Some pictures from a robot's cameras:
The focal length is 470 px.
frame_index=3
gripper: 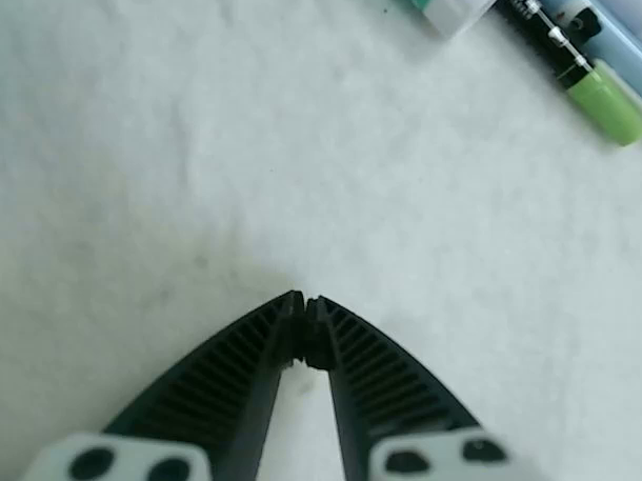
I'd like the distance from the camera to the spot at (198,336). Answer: Estimated at 132 mm.
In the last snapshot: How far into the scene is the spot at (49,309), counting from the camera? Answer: Roughly 128 mm.
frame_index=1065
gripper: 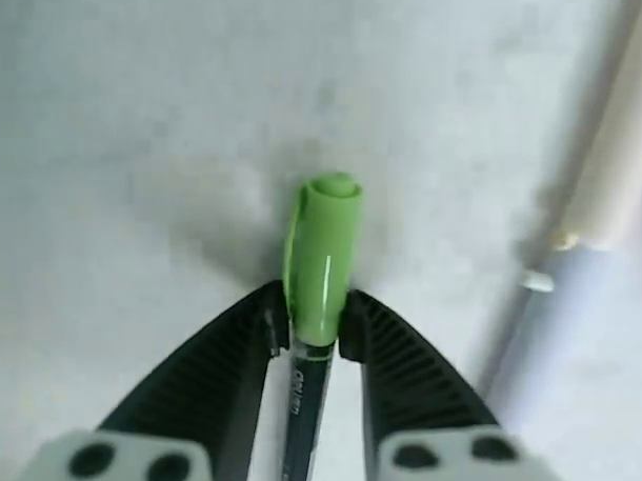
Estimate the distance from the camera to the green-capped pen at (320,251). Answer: About 118 mm from the camera.
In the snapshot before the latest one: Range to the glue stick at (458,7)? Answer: Its depth is about 140 mm.
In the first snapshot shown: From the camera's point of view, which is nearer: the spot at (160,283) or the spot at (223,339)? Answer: Closer: the spot at (223,339)
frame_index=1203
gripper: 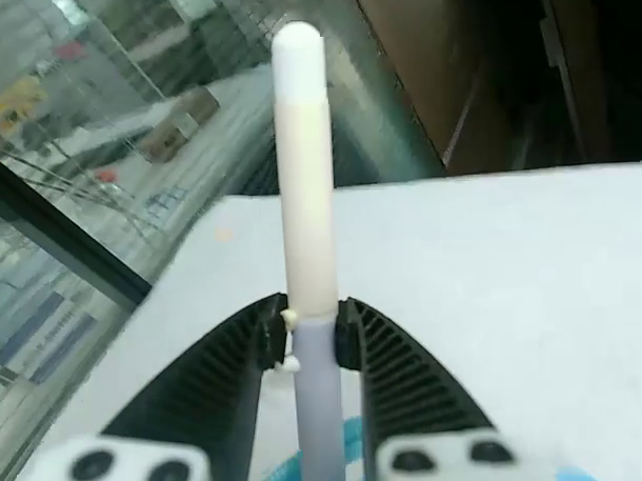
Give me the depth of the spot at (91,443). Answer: Somewhere near 79 mm.
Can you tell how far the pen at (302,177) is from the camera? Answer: Somewhere near 119 mm.
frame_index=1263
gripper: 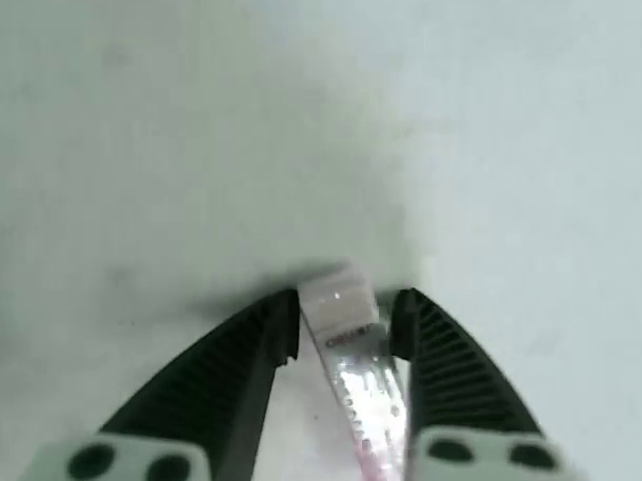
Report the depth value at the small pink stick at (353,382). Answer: Approximately 120 mm.
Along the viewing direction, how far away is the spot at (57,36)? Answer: Maybe 100 mm.
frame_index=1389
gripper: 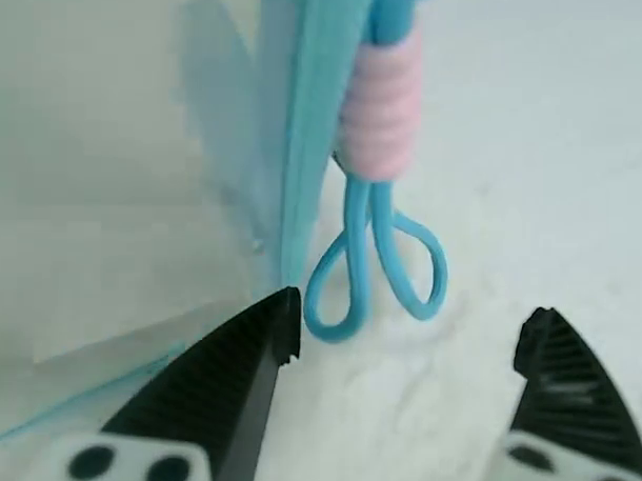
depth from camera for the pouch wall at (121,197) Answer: The depth is 224 mm.
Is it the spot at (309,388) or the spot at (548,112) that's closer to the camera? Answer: The spot at (309,388) is closer.
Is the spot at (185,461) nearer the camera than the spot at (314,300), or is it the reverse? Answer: Pretty sure it's the spot at (185,461).
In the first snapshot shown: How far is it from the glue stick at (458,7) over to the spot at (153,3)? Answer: approx 89 mm
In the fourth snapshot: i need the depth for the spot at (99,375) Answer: The depth is 119 mm.
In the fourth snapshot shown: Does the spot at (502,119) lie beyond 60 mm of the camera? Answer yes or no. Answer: Yes
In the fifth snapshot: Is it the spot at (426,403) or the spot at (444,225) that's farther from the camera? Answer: Farther: the spot at (444,225)
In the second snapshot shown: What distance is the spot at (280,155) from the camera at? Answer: Estimated at 115 mm.
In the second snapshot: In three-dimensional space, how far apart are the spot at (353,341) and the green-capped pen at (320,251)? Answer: My estimate is 25 mm.
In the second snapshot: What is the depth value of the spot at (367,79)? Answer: Depth: 105 mm.
